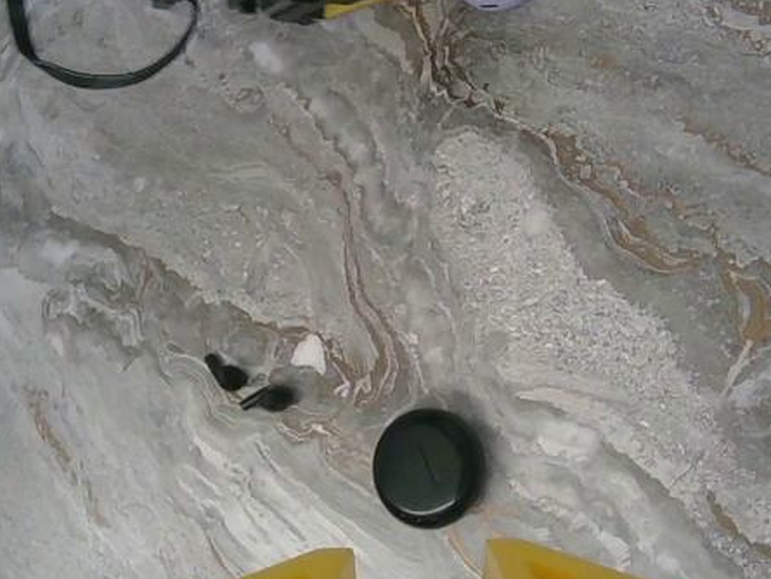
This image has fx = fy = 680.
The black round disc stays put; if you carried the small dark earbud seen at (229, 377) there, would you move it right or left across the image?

right

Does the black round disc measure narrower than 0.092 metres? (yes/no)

yes

